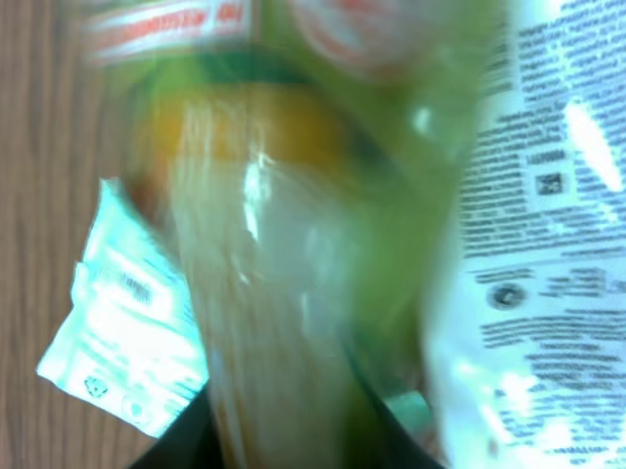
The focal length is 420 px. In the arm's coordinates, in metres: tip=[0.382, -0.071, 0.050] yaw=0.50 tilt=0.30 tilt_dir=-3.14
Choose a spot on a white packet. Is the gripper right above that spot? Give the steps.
White packet: at (562, 336)
Going straight down, the gripper lands at: (330, 284)
Offset right in the image ≈ 0.063 m
Offset up in the image ≈ 0.008 m (as if seen from straight overhead; perspective puts the point's pixel below the landing spot)
Image right, in the arm's axes = (cos(yaw), sin(yaw)) = (cos(0.50), sin(0.50)) = (0.878, 0.479)
Image up, in the arm's axes = (-sin(yaw), cos(yaw)) = (-0.479, 0.878)
Move = offset right × image right + offset up × image up = 0.063 × (0.878, 0.479) + 0.008 × (-0.479, 0.878) = (0.051, 0.037) m
Goal = tip + move = (0.382, -0.071) + (0.051, 0.037) = (0.433, -0.034) m
Length of the move = √(0.051² + 0.037²) = 0.063 m
Lined up (within 0.02 m)? 0.063 ≥ 0.02, so no
